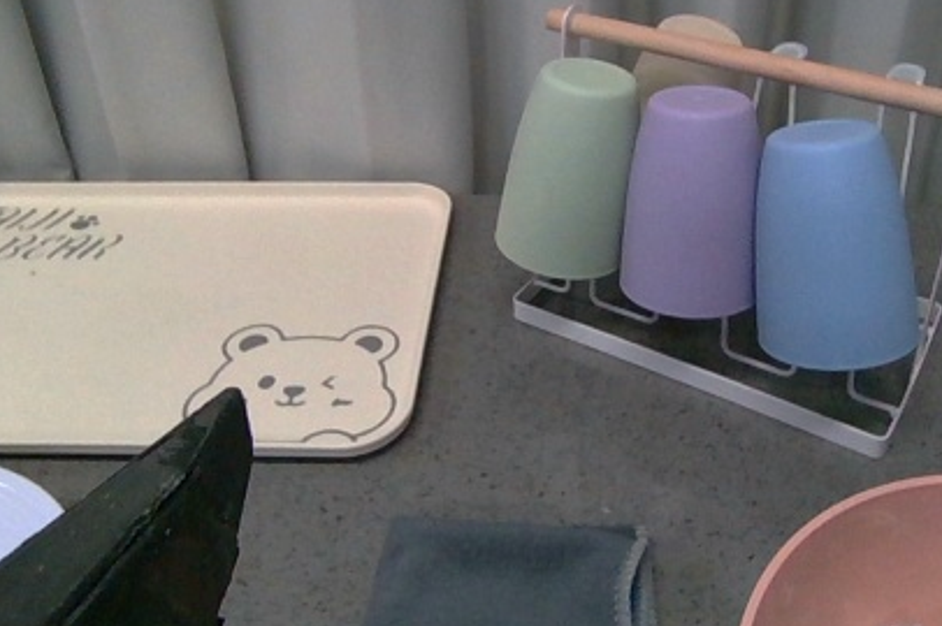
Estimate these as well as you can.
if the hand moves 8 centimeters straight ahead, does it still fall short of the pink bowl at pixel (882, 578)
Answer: Yep
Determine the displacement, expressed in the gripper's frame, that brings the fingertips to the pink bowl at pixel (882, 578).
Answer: 12.0 centimeters to the right, then 21.8 centimeters down, then 14.9 centimeters forward
